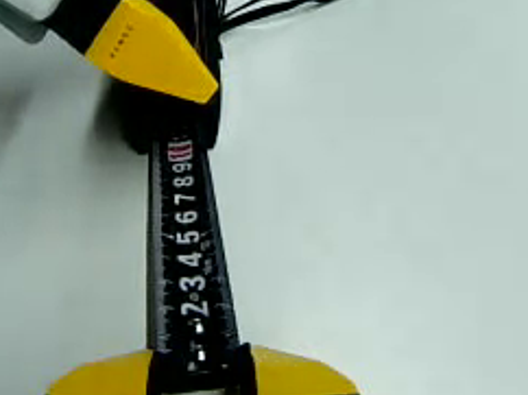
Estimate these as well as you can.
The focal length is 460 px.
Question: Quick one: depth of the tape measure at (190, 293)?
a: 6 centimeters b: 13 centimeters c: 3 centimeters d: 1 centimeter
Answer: b

